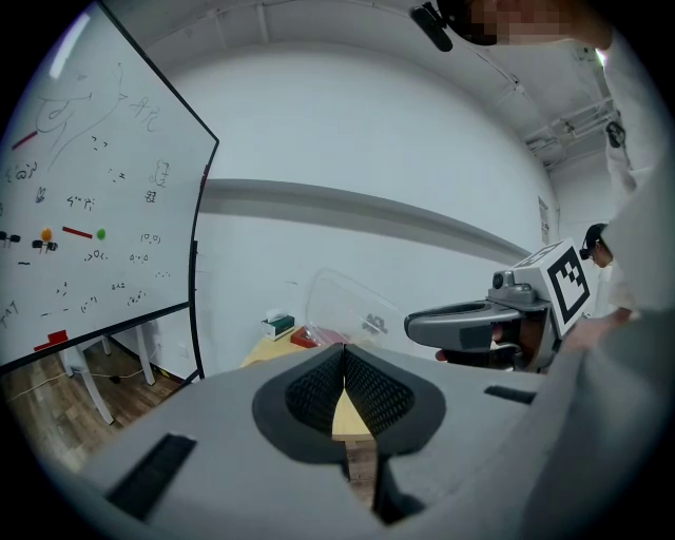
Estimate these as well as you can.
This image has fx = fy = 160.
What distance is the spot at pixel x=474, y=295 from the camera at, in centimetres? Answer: 101.1 centimetres
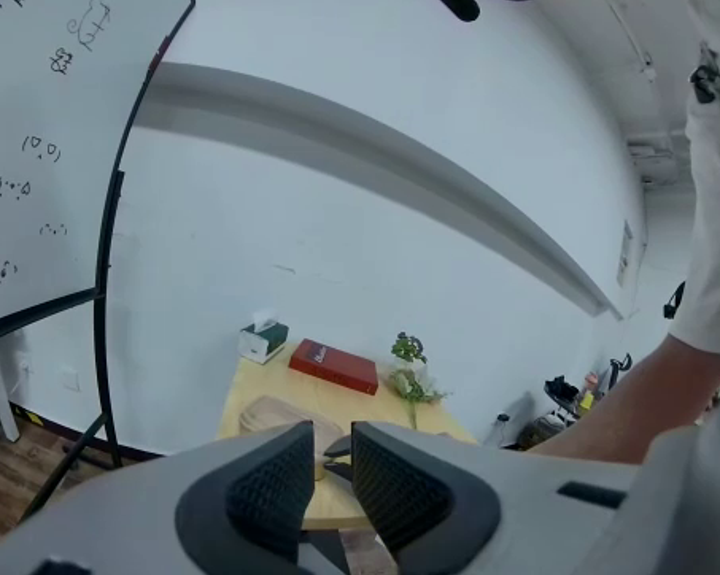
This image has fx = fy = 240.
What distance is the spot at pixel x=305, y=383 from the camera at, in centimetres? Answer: 55.3 centimetres
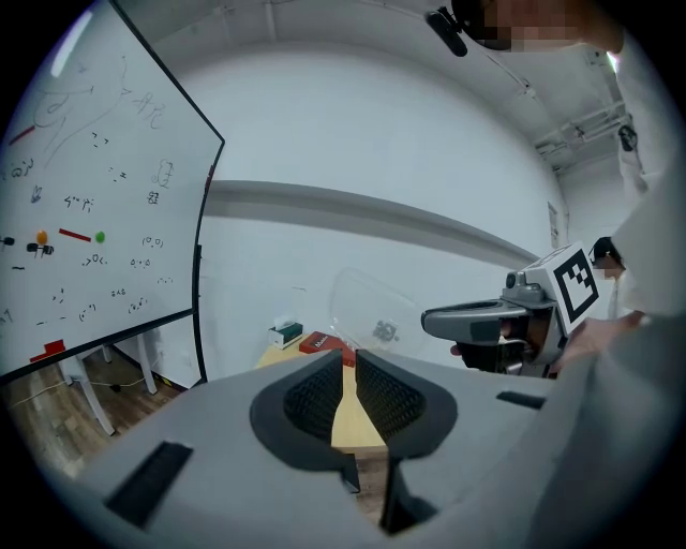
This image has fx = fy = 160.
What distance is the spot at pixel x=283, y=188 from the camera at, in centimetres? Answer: 70.3 centimetres
